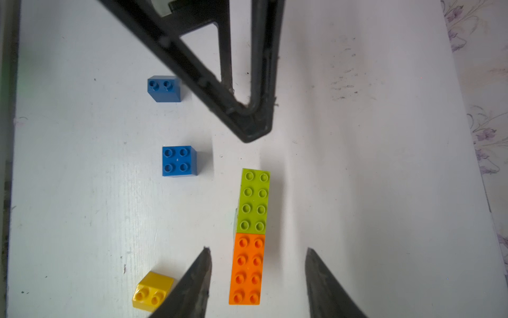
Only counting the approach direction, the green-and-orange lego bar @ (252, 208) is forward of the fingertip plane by 90 millimeters.
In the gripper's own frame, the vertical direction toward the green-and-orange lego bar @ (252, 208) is down.
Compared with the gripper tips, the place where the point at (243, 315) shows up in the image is lower.
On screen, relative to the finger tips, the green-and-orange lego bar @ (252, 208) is higher.
